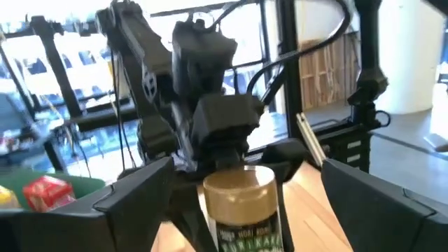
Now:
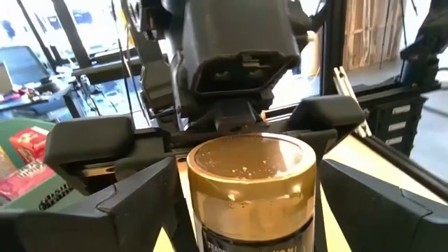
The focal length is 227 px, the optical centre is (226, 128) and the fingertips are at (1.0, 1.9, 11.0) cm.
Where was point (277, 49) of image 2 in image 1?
[247, 122]
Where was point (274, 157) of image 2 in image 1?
[252, 178]
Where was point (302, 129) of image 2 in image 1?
[269, 162]
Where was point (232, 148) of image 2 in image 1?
[228, 175]
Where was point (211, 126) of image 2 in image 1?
[211, 165]
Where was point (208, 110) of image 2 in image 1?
[210, 156]
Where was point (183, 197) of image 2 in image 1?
[201, 210]
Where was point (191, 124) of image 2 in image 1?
[199, 165]
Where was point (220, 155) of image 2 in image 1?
[222, 180]
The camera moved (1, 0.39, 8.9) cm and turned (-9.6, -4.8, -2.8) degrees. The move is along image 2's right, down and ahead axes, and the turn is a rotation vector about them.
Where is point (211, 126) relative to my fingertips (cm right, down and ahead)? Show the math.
In image 1: (211, 165)
Lens distortion: small, but the shift is too small to rely on once the turn is undone
Estimated depth ≈ 13.9 cm
Right of the camera = (x - centre x) * depth / focal length = (211 - 226) * 13.9 / 227 = -0.9 cm
Down from the camera = (y - centre y) * depth / focal length = (126 - 128) * 13.9 / 227 = -0.1 cm
From the fingertips = (right, down, depth) - fingertips = (-0.9, -0.1, 13.9) - (1.0, 1.9, 11.0) = (-1.9, -2.0, 2.9) cm
Between the fingers? no
